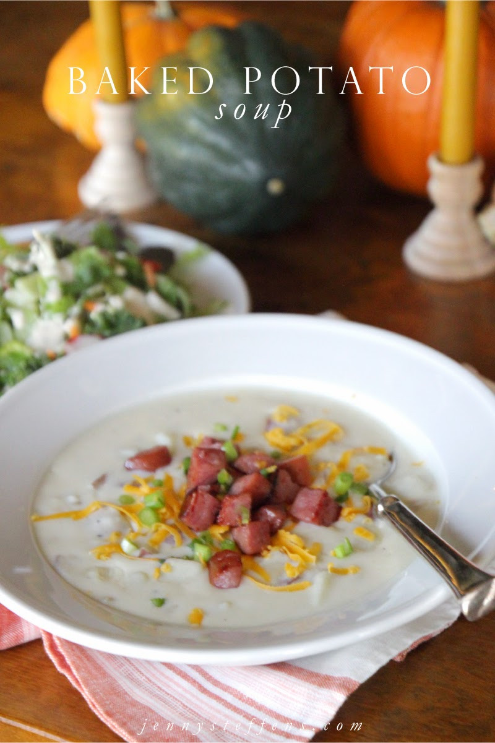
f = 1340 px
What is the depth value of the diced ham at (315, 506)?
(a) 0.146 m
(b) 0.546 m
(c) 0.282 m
b
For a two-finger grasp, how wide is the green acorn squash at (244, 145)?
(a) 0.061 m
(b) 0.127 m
b
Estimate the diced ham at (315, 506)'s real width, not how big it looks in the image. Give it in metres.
0.015 m
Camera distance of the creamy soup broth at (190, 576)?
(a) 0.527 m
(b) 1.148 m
a
